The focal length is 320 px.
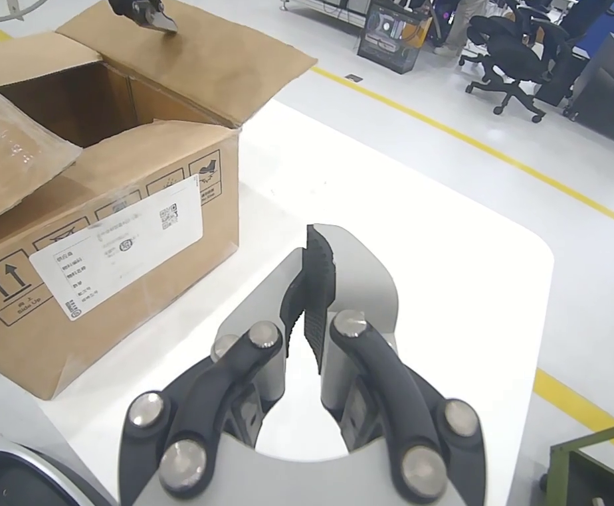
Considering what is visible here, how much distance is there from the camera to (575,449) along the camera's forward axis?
2.418 feet

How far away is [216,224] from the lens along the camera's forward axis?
0.327m

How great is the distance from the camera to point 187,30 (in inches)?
12.29

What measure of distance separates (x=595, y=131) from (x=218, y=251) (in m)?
3.697

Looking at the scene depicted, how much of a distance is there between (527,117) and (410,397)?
129.85 inches

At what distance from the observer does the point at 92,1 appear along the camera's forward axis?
2667 mm

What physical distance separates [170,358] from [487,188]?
1919 millimetres

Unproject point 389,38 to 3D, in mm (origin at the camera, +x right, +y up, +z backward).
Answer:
(665, 1783, -2584)

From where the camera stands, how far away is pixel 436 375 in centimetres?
33.6

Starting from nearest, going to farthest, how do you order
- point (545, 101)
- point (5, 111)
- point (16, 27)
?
point (5, 111), point (16, 27), point (545, 101)

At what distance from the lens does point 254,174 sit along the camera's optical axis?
50.1 centimetres

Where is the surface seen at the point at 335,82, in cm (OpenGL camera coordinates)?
(18.7, 125.1, -233.0)

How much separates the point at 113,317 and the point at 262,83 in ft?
0.807

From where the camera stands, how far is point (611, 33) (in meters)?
2.463

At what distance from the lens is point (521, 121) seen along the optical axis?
2.476 meters

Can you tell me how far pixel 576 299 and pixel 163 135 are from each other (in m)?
1.731

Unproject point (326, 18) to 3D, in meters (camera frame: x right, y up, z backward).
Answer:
(0.186, 2.498, -3.322)

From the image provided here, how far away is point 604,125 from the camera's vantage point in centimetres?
262.6

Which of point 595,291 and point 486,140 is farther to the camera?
point 486,140

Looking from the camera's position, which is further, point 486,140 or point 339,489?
point 486,140

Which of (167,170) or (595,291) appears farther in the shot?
(595,291)

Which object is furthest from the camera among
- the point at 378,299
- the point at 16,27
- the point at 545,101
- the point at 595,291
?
the point at 545,101

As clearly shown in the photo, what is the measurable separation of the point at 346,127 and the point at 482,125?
113.8cm
